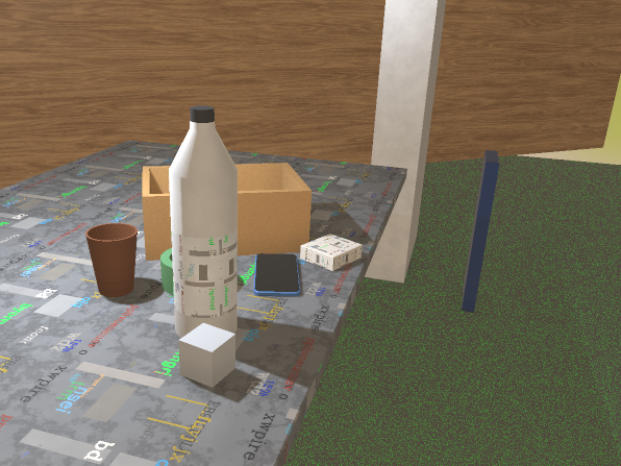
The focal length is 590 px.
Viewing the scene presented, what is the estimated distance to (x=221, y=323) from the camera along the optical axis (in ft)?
2.62

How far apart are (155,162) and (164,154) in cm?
8.8

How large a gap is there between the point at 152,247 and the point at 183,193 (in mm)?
343

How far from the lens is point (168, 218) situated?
1.03m

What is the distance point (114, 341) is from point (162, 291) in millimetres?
158

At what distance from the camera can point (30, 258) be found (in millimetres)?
1029

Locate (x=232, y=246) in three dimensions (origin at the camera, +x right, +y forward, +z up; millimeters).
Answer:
(-103, 777, -18)

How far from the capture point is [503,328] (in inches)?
93.43

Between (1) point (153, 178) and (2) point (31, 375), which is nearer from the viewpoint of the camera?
(2) point (31, 375)

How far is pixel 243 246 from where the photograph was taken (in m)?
1.08

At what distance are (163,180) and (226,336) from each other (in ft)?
1.81

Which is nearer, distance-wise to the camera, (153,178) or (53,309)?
(53,309)

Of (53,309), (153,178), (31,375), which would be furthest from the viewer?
(153,178)

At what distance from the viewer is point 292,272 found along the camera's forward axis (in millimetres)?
1010

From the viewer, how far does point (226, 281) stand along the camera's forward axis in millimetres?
784

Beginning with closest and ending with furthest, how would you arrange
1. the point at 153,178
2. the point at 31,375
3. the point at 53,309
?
1. the point at 31,375
2. the point at 53,309
3. the point at 153,178

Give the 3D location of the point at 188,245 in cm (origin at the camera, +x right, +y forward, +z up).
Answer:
(-15.7, 75.1, -1.6)

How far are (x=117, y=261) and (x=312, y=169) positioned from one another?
2.868 ft

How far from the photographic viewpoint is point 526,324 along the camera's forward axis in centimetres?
241.5

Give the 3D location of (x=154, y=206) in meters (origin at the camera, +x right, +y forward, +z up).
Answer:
(-0.270, 1.013, 0.045)

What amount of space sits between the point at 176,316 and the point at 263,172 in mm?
499

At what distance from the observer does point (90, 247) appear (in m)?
0.88
